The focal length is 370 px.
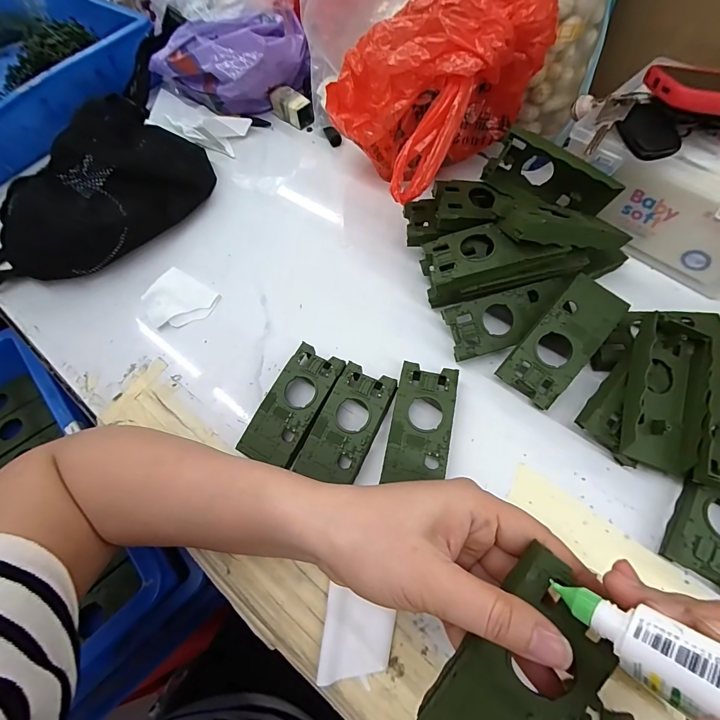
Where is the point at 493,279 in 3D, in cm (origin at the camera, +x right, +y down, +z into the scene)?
(10.7, -6.5, 30.6)

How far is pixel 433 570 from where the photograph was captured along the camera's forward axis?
6.36 inches

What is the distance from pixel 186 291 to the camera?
378 mm

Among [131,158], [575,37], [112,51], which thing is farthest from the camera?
[112,51]

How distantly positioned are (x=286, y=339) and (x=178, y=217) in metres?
0.220

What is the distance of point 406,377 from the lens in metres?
0.304

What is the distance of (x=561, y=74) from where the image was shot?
351mm

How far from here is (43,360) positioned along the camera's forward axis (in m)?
0.376

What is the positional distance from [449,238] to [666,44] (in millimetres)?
266

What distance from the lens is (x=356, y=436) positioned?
0.286m

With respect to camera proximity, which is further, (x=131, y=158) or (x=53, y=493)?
(x=131, y=158)

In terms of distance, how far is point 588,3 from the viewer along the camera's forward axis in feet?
1.017

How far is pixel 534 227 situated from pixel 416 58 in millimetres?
172

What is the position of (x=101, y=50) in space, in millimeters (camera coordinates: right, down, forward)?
(-356, -424, 501)

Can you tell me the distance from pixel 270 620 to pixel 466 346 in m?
0.249

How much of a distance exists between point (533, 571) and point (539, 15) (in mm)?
357

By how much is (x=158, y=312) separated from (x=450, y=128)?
12.35 inches

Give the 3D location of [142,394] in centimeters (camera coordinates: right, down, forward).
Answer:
(-20.3, 3.2, 33.8)

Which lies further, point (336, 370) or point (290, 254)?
point (290, 254)

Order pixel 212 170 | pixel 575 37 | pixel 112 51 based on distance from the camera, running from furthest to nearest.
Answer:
pixel 112 51
pixel 212 170
pixel 575 37

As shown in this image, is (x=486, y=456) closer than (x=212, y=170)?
Yes

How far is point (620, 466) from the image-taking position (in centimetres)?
27.8

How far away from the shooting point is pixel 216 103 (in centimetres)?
49.2
